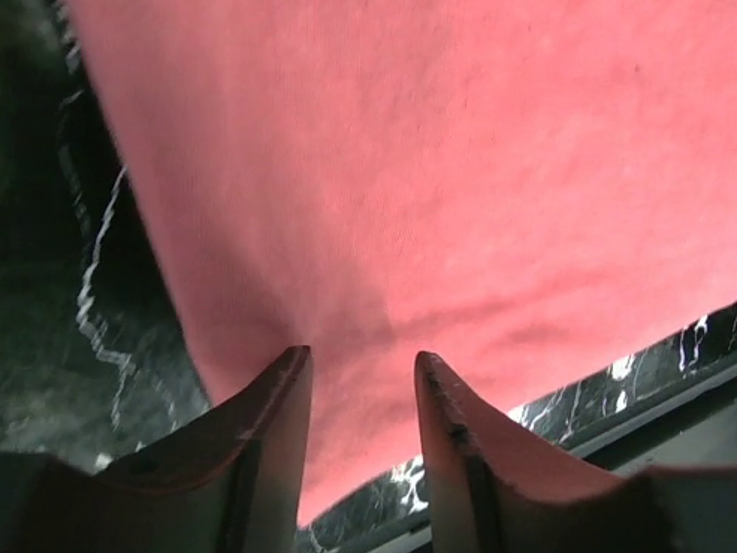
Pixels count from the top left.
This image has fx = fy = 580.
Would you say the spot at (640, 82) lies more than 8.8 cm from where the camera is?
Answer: yes
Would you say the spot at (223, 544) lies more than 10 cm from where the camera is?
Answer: no
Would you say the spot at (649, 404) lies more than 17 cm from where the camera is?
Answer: yes
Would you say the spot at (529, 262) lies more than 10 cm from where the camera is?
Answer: yes
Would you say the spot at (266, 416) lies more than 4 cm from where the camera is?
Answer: yes
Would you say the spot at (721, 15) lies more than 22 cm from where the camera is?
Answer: no
